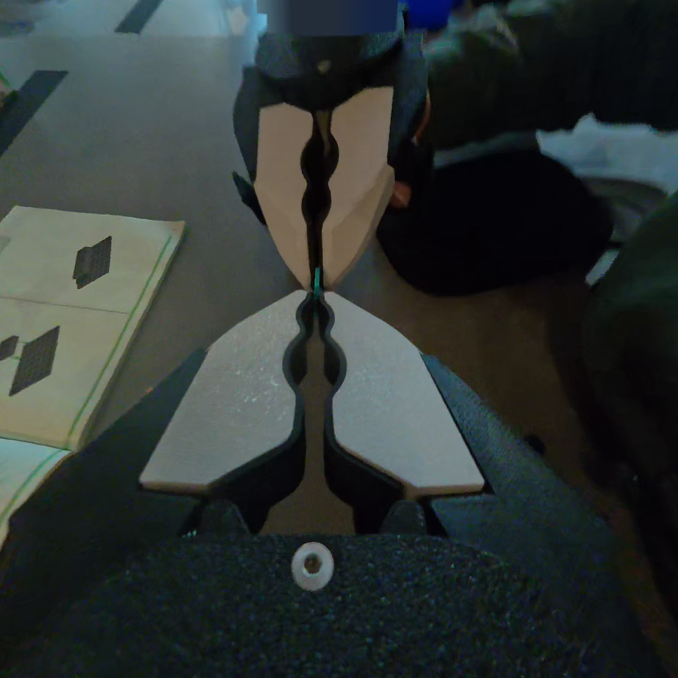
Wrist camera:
Prompt: Which is farther away in this picture, the black bag at pixel (491, 227) or the point at (349, 381)?
Response: black bag at pixel (491, 227)

Prompt: Which is farther away in this picture, the point at (516, 464) or the open instruction booklet at pixel (32, 310)?
Response: open instruction booklet at pixel (32, 310)

Prompt: Which is farther away in this picture, the point at (356, 429) or the point at (564, 188)?
Response: point at (564, 188)

